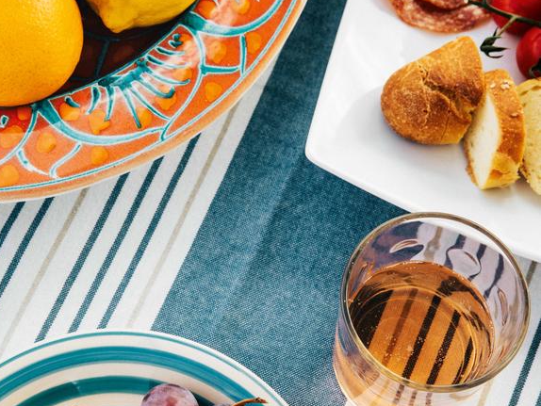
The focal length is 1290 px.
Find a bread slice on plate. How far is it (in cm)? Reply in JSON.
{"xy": [496, 134], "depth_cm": 60.6}
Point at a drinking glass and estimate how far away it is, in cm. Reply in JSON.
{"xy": [452, 257], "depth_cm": 60.4}
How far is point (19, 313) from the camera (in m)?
0.640
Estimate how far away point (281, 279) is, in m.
0.646
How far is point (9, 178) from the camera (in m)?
0.586
